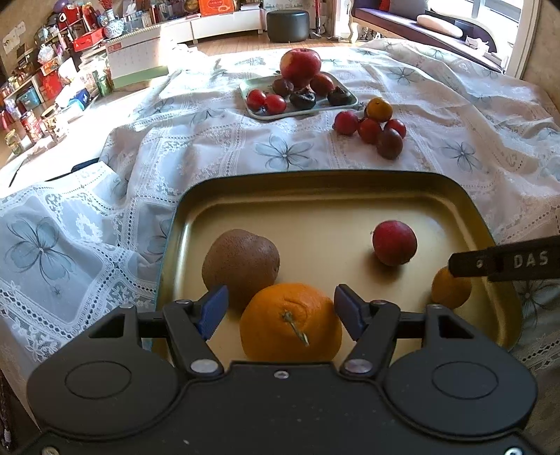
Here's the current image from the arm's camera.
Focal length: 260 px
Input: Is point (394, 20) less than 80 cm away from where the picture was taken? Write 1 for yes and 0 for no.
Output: 0
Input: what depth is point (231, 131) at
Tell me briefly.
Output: Point (231, 131) sits 33.8 cm from the camera.
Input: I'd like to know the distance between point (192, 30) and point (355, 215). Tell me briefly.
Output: Measured point to point, point (192, 30) and point (355, 215) are 287.2 cm apart.
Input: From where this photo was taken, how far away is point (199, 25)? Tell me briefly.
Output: Point (199, 25) has a depth from the camera of 197.9 cm.
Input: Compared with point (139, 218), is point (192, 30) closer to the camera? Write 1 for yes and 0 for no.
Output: 0
